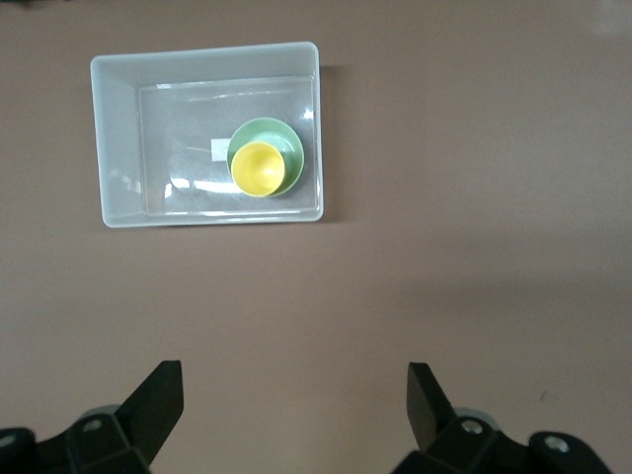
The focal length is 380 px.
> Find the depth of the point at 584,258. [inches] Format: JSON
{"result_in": 24}
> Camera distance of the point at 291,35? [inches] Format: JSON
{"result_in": 24}
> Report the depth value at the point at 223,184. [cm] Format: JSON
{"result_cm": 63}
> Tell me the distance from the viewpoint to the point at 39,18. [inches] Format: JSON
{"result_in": 25}
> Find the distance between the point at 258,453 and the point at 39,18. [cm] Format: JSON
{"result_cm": 82}
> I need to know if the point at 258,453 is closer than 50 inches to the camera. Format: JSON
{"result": true}
